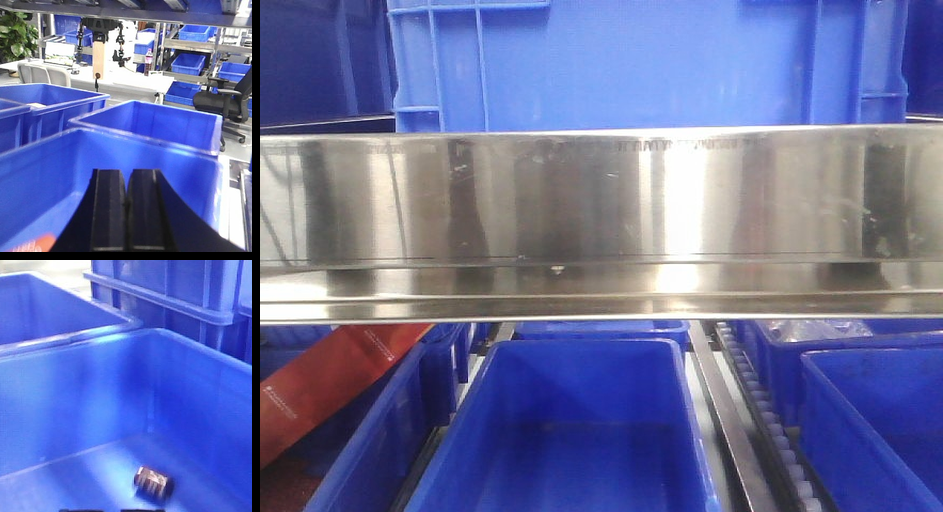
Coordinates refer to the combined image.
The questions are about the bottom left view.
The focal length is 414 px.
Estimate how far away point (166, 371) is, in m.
0.567
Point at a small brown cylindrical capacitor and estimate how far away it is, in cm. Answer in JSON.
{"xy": [152, 483], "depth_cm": 50.0}
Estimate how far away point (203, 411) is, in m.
0.517
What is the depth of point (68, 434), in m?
0.567
